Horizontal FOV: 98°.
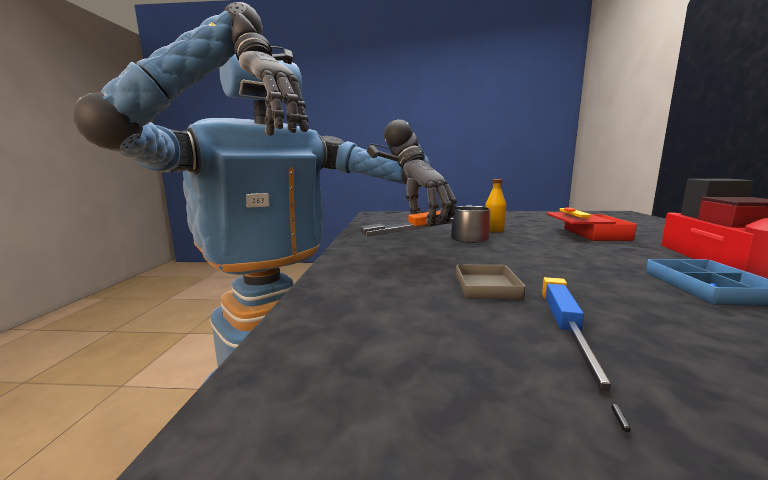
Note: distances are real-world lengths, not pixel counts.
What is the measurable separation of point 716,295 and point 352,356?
585 millimetres

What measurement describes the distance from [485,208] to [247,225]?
2.360ft

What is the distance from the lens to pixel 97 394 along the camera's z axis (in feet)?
4.976

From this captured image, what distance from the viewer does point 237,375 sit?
0.377 m

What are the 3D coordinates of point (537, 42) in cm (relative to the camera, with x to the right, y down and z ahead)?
(130.4, -167.7, 284.3)

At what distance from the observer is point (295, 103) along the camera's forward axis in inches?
22.00

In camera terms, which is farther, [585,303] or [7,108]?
[7,108]

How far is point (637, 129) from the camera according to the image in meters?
2.212

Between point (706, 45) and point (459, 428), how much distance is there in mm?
1906

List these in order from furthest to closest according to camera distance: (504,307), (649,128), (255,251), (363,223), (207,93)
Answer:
(207,93), (649,128), (363,223), (255,251), (504,307)

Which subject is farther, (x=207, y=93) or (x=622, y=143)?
(x=207, y=93)

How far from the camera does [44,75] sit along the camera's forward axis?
2.324 meters

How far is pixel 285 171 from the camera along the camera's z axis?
1.031 metres

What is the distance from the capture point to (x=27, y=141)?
2220 millimetres

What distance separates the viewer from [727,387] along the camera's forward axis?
1.136ft

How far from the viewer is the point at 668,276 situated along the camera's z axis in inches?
24.75

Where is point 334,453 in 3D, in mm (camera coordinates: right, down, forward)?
(-41, 175, 274)

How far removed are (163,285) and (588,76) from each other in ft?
13.158

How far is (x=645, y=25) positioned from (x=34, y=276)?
14.266 ft

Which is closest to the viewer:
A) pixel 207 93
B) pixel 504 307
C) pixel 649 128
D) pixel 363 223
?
pixel 504 307

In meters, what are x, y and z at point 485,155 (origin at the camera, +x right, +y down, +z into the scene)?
(0.934, -0.778, 3.082)

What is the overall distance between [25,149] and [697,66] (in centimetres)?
377.3

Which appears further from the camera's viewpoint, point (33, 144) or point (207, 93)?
point (207, 93)
